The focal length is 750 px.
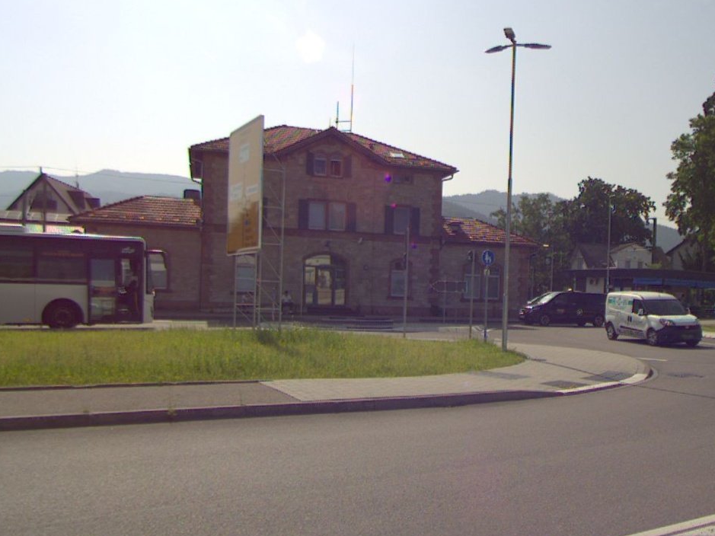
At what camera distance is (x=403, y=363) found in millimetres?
15025

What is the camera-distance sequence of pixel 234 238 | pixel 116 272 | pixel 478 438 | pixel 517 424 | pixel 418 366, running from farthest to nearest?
pixel 116 272, pixel 234 238, pixel 418 366, pixel 517 424, pixel 478 438

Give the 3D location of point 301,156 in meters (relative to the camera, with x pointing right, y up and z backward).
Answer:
(-3.12, 6.08, -43.99)

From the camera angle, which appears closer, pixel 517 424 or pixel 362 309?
pixel 517 424

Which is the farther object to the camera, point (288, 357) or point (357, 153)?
point (357, 153)

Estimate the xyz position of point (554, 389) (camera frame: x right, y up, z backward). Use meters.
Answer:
(3.47, -2.05, -12.80)

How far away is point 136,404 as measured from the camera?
993 centimetres

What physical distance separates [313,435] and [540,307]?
107 ft

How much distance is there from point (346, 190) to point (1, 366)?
3361 centimetres

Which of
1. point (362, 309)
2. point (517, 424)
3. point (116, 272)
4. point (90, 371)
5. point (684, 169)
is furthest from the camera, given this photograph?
point (684, 169)

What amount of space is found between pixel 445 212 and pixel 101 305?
91.0ft

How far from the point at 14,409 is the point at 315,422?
3.55m

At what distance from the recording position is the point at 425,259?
45.5 m

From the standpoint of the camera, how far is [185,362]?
1314cm

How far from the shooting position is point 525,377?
1387cm

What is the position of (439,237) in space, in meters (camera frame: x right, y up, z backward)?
(5.10, 1.75, -45.96)

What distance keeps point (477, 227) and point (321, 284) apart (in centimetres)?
1033

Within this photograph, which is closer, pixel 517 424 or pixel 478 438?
pixel 478 438

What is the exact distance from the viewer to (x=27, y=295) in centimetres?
2410

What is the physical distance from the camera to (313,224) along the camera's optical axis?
4408cm

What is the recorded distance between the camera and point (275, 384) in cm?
1186

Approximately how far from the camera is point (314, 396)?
1108cm

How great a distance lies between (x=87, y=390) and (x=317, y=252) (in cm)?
3730
